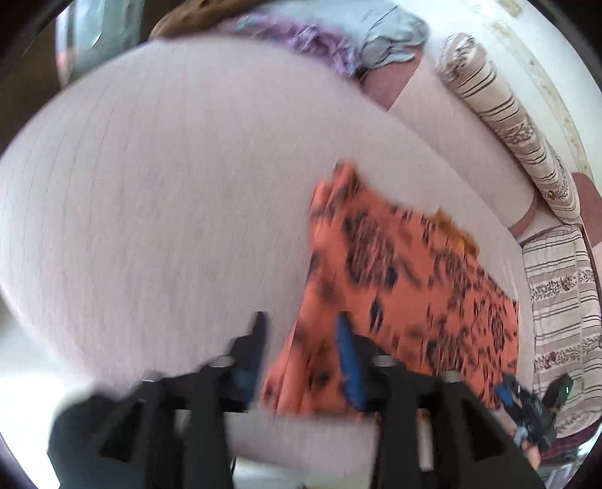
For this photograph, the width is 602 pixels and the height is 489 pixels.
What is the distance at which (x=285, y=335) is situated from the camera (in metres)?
0.178

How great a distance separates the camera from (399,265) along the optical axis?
236 millimetres

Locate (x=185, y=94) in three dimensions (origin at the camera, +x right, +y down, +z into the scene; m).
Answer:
(-0.171, -0.242, 0.258)

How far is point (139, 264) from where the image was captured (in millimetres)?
153

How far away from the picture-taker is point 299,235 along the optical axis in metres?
0.226

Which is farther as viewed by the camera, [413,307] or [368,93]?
[368,93]

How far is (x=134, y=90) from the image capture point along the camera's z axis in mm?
227

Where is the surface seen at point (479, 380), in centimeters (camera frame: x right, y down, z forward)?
(25.5, 17.7, 21.6)

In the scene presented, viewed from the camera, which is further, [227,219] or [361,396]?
[227,219]

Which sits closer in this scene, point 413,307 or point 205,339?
point 205,339

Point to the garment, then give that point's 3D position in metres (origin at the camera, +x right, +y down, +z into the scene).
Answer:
[395, 286], at (0.099, 0.033, 0.222)

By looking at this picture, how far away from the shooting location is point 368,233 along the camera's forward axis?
0.770 ft

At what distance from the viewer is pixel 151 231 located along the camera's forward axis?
0.551 ft

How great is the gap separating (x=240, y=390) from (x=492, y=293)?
475mm

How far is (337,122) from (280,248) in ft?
0.988

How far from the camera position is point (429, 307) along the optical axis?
233 mm

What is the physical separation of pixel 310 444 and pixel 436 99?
74.8cm

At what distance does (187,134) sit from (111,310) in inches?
8.19

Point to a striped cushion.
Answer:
(561, 301)
